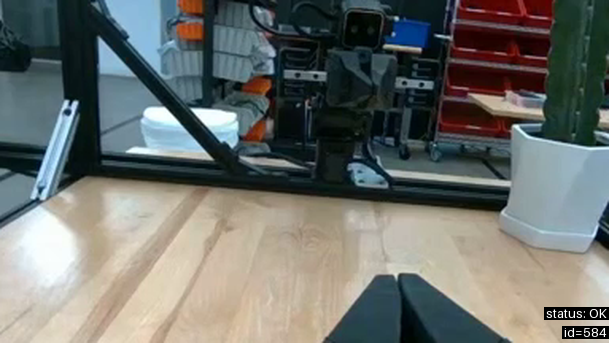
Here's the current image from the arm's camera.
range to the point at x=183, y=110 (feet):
2.4
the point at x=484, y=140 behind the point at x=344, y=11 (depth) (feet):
12.5
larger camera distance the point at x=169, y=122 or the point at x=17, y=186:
point at x=169, y=122
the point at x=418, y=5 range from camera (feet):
14.6
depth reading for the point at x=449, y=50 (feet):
13.9
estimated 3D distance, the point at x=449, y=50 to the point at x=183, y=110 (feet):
12.7
